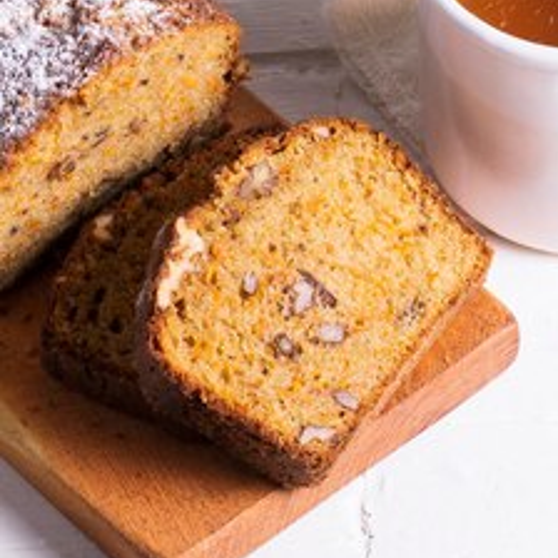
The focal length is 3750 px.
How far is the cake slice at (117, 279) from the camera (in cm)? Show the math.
Endpoints: (224, 127), (111, 406)
True size ≈ 6.9 cm
Size in the image = √((224 - 111)² + (406 - 127)²) = 301 px
Depth = focal length × true size / size in the image = 3750 × 6.9 / 301 = 86.0 cm
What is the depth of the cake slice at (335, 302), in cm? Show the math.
Endpoints: (410, 158), (180, 425)
True size ≈ 7.9 cm
Size in the image = √((410 - 180)² + (425 - 158)²) = 352 px
Depth = focal length × true size / size in the image = 3750 × 7.9 / 352 = 84.2 cm
